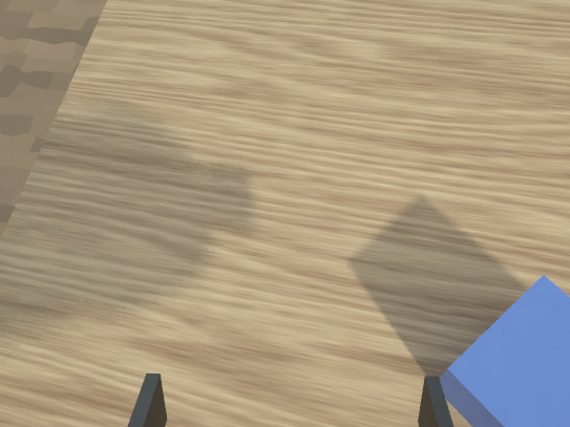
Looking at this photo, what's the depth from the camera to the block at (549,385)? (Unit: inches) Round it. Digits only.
8
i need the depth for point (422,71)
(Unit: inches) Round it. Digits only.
14
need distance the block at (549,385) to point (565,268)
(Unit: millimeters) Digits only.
104
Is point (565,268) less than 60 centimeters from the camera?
Yes
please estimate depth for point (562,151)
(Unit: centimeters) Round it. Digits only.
31
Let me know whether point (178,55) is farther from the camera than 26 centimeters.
Yes
